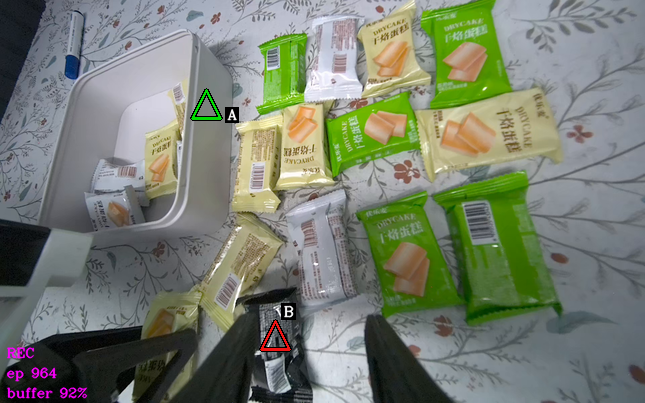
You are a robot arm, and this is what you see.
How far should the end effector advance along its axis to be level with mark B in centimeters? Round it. 4
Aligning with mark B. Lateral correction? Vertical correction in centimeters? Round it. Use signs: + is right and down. [-3, +6]
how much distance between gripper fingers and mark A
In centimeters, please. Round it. 21
